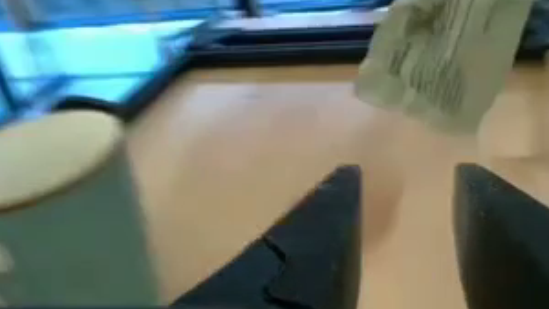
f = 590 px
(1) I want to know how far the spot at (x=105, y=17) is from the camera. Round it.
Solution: 379 centimeters
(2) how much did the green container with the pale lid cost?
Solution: i can't tell its price from a photo.
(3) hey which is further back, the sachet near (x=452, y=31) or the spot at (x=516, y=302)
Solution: the sachet near (x=452, y=31)
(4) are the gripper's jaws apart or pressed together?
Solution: apart
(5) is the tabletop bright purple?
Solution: no, it's light tan
